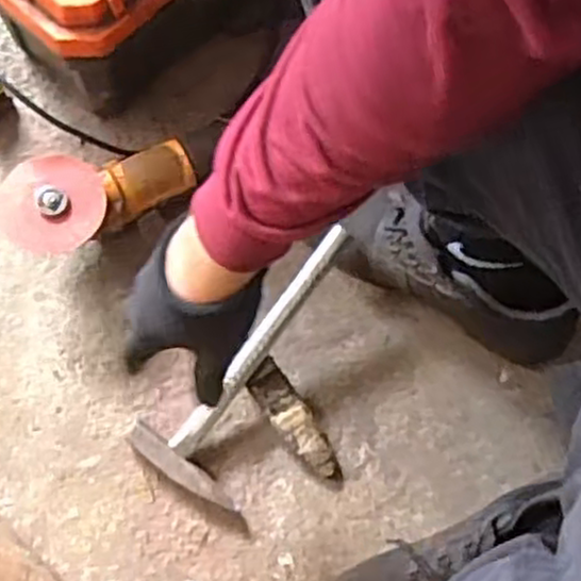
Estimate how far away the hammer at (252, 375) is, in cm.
73.6
